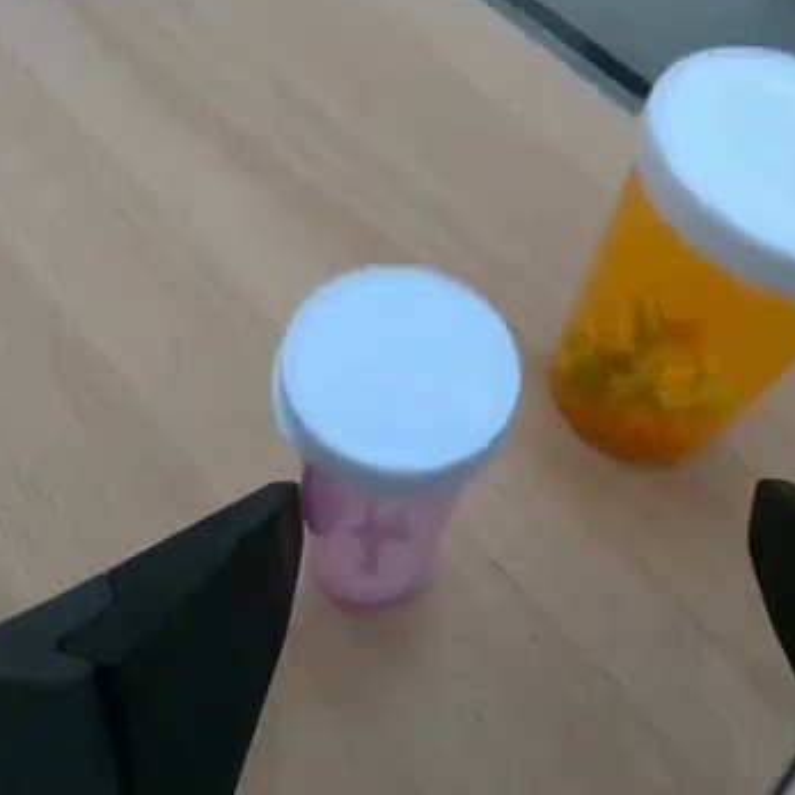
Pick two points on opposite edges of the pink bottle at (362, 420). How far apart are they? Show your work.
Actual span ≈ 2.4 cm
Opposite edges: (274, 369), (467, 480)
Span in pixels = sqrt((467 - 274)^2 + (480 - 369)^2) = 223 px
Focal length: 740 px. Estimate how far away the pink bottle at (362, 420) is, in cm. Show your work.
Depth = focal length * actual span / span in pixels = 740 * 2.4 / 223 = 8.0 cm
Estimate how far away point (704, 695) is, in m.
0.13
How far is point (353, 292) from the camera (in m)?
0.08
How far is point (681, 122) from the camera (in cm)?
10.1
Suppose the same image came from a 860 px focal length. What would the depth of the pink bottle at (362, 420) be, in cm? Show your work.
Depth = focal length * actual span / span in pixels = 860 * 2.4 / 223 = 9.3 cm
